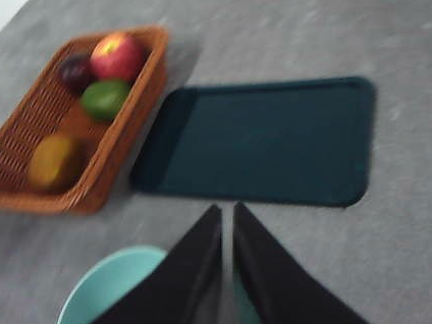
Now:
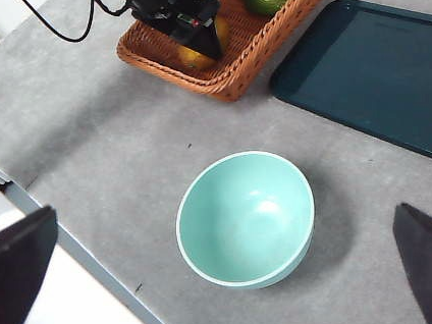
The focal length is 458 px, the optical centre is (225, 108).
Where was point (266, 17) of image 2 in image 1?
[110, 122]
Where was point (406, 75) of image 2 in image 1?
[246, 139]
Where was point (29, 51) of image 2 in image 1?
out of view
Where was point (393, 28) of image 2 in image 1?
[226, 102]
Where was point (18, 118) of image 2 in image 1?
out of view
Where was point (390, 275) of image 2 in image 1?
out of view
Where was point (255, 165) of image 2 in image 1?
[127, 266]
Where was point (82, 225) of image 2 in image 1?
out of view
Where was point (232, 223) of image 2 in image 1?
out of view
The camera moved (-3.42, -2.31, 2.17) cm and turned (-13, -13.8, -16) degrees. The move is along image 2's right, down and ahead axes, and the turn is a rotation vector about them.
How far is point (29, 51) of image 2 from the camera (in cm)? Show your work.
Match in image 1: out of view, so can't triangulate
Estimated depth ≈ 76.0 cm
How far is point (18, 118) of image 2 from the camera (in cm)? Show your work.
Match in image 1: out of view, so can't triangulate
Estimated depth ≈ 65.7 cm
